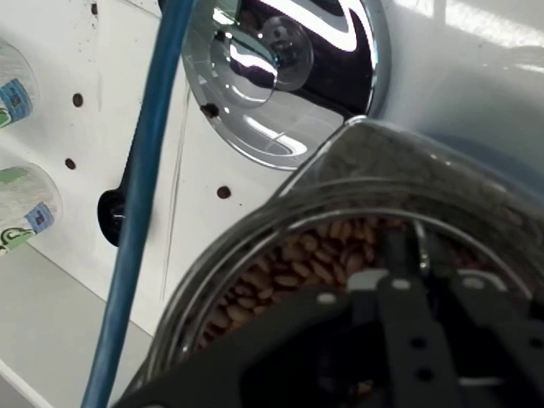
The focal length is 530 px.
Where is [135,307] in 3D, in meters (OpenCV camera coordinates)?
(-0.125, 0.095, 0.495)

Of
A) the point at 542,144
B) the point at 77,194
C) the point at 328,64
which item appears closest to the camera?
the point at 542,144

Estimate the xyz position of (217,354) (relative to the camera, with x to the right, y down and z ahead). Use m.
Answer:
(-0.010, 0.029, 0.103)

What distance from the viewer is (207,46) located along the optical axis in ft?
0.984

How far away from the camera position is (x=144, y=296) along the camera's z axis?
0.477 metres

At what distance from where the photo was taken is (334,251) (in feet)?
0.682

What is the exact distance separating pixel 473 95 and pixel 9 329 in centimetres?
43.9

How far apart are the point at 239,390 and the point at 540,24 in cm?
20.0

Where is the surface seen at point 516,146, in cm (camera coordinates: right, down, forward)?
(11.4, -2.7, 23.8)

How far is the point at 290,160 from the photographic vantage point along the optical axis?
0.307 m

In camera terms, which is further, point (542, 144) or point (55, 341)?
point (55, 341)

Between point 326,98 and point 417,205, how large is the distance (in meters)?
0.111

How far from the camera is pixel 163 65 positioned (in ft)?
0.575

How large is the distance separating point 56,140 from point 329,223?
0.339m

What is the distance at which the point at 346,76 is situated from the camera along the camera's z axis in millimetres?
265

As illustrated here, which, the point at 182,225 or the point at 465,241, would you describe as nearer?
the point at 465,241

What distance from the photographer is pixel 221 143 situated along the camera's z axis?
347mm

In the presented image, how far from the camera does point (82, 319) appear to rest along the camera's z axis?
0.505 m

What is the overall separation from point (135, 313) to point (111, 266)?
5.0 cm

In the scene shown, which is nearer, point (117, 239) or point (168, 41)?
point (168, 41)

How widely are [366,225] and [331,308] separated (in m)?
0.084

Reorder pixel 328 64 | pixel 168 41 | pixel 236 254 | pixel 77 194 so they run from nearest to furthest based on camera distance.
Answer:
pixel 168 41, pixel 236 254, pixel 328 64, pixel 77 194

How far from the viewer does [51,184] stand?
489 millimetres
